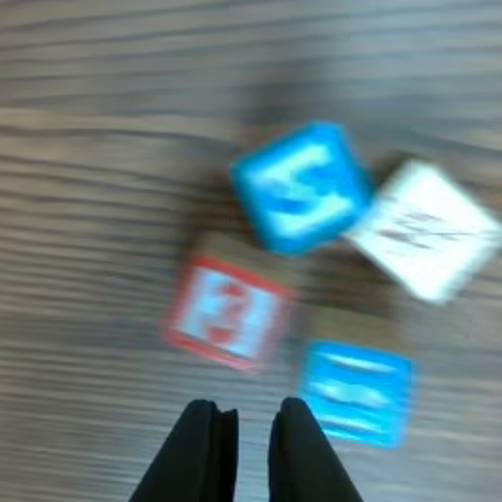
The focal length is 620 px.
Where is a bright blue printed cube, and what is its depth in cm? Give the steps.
Location: (302, 180)
Edges: (249, 217), (357, 163)
Span in the image = √((357 - 249)² + (217 - 163)²) = 121 px
Physical span ≈ 3.4 cm
Distance from the camera = focal length · physical span / span in the image = 620 · 3.4 / 121 = 17.4 cm
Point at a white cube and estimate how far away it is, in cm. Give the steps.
Location: (429, 233)
Edges: (393, 275), (464, 191)
Span in the image = √((464 - 393)² + (275 - 191)²) = 110 px
Physical span ≈ 3.0 cm
Distance from the camera = focal length · physical span / span in the image = 620 · 3.0 / 110 = 16.9 cm
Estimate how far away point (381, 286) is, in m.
0.207
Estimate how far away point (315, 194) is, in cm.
17.2
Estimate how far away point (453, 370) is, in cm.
21.0
